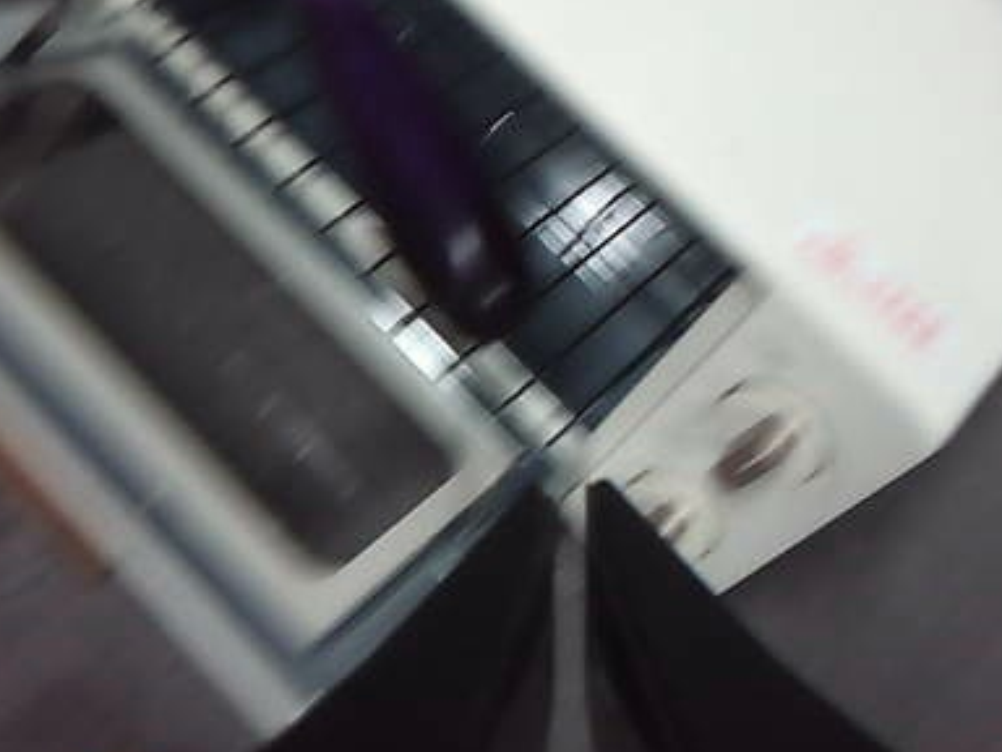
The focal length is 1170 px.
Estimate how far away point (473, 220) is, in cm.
43.6
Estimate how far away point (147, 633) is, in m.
0.409
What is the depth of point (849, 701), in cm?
50.3
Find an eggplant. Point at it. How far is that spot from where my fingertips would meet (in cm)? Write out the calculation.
Where the fingertips would meet: pixel (572, 519), depth ≈ 12.3 cm
Eggplant: pixel (429, 189), depth ≈ 43.6 cm
Ahead = object depth − fingertip depth = 43.6 − 12.3 = 31.3 cm
Right of the fingertips ≈ -5.1 cm
Down from the fingertips ≈ -4.7 cm
Straight-line distance = √(ahead² + right² + down²) = √(31.3² + (-5.1)² + (-4.7)²) = 32.1 cm
